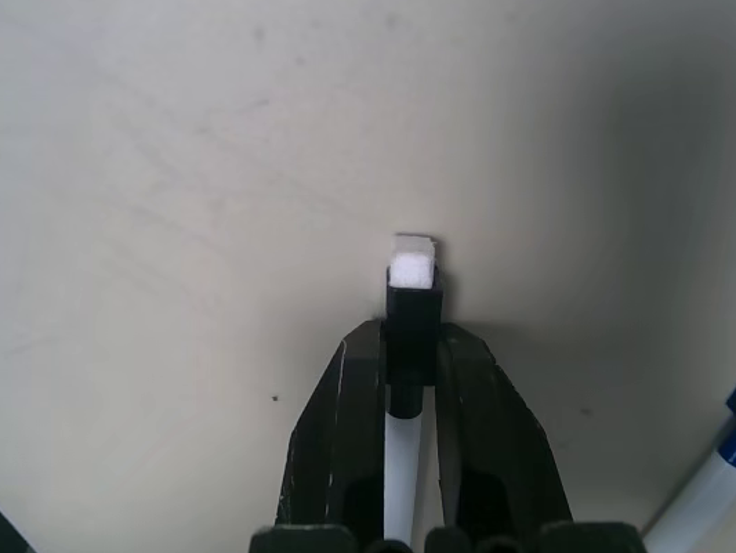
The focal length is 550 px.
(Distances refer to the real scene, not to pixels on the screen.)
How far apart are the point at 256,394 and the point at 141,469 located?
0.151 feet

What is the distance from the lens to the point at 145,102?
0.356 feet

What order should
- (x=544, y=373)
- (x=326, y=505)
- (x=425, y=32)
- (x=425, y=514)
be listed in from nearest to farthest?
(x=326, y=505) → (x=425, y=32) → (x=544, y=373) → (x=425, y=514)

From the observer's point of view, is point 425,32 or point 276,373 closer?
point 425,32

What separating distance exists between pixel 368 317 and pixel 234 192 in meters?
0.041

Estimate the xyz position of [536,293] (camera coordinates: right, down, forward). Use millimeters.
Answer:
(37, 4, 121)

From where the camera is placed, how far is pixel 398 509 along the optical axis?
0.469ft

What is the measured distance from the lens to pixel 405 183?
112mm

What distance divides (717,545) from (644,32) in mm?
136

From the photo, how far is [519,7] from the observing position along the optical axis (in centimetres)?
9.8

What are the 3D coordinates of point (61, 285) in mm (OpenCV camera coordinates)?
(-73, 2, 127)

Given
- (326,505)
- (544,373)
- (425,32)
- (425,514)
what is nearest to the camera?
(326,505)

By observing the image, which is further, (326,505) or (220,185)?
(220,185)

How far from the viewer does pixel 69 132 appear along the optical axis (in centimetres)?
11.2

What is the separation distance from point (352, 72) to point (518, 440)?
0.072 m

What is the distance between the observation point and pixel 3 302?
130 millimetres

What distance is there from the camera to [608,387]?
13.0 centimetres

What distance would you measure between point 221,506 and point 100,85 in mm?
116

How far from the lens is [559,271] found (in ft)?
0.388

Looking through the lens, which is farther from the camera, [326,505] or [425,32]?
[425,32]

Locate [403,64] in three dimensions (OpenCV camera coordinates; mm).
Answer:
(7, -40, 103)

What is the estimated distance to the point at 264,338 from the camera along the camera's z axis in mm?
130

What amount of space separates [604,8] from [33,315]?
141mm
